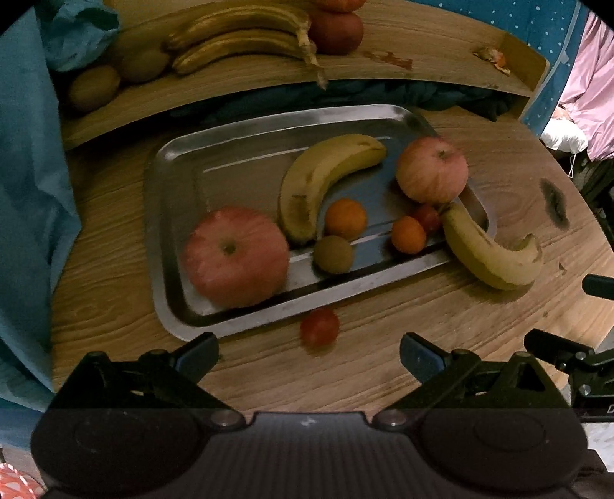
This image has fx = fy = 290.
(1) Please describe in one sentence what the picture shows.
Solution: A black robotic gripper is positioned above a wooden surface bearing a metal tray with assorted fruit, with more fruit on a curved wooden shelf behind it.
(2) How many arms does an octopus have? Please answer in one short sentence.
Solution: An octopus has eight arms.
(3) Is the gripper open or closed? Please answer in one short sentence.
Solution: The gripper is open.
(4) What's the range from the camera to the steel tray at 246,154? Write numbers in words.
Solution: twenty-four centimetres
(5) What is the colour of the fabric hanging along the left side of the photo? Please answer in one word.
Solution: Blue
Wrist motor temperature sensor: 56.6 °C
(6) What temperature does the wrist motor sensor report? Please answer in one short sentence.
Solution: The wrist motor sensor reports 56.6 °C.
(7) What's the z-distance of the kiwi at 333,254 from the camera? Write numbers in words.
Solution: nineteen centimetres
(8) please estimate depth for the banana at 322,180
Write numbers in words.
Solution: twenty-one centimetres
